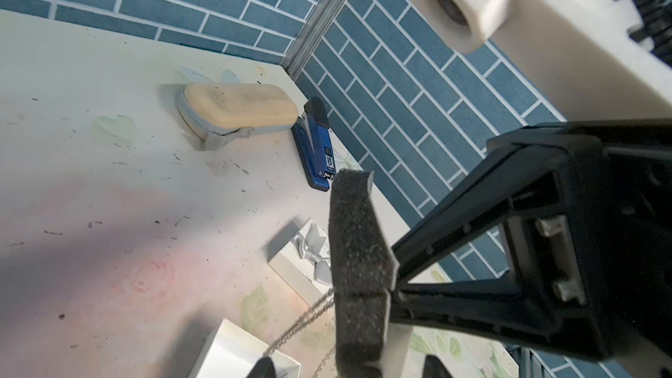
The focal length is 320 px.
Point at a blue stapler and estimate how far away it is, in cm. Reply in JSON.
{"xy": [312, 127], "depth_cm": 50.0}
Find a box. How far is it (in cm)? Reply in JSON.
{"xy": [233, 350], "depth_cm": 24.8}
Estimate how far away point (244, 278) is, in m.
0.301
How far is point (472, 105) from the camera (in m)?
0.574
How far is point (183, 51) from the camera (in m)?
0.467
